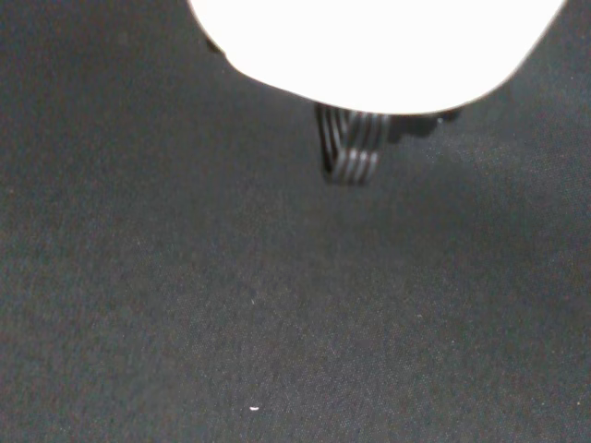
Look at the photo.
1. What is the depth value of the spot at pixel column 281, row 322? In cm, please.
21.1 centimetres.
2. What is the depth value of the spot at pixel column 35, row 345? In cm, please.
21.9 centimetres.
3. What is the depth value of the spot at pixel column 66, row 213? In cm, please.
21.9 centimetres.
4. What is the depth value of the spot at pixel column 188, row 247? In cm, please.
21.4 centimetres.
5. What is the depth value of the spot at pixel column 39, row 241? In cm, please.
22.0 centimetres.
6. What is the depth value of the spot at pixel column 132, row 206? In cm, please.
21.7 centimetres.
